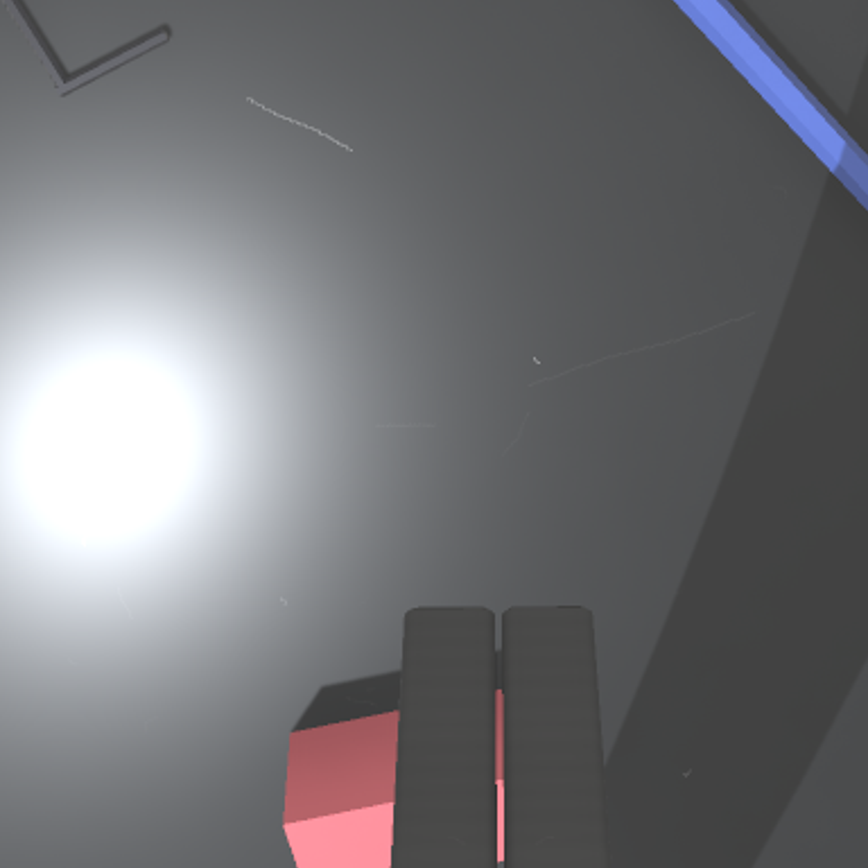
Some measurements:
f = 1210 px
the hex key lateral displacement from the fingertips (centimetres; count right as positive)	-10.2
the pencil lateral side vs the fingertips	right
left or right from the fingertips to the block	left
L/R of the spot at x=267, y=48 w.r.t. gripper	left
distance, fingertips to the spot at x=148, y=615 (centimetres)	23.6
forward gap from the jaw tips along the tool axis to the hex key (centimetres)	17.6
